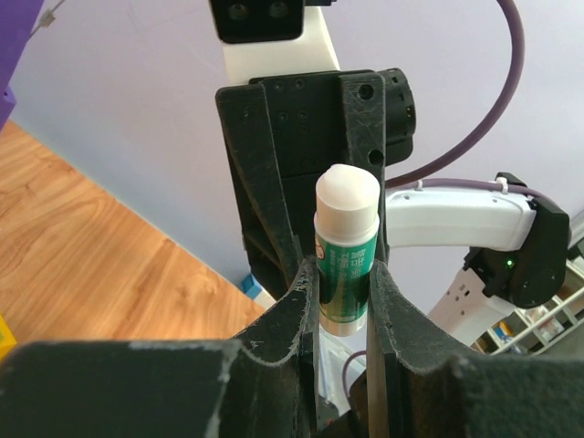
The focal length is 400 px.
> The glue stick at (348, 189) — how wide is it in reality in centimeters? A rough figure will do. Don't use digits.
Two centimetres.
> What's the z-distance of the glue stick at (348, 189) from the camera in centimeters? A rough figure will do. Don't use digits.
Eleven centimetres.
